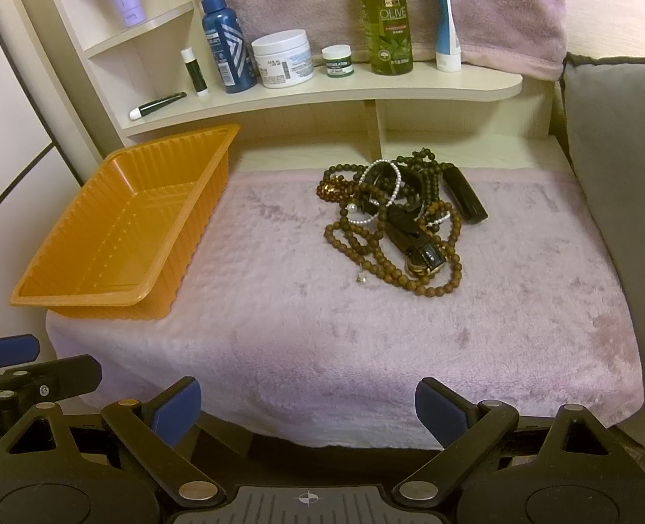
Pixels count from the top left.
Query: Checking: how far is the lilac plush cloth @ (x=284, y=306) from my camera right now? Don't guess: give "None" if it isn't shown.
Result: 27.6cm.
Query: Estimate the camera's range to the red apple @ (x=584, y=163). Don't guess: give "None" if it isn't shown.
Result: None
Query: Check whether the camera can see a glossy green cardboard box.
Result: No.
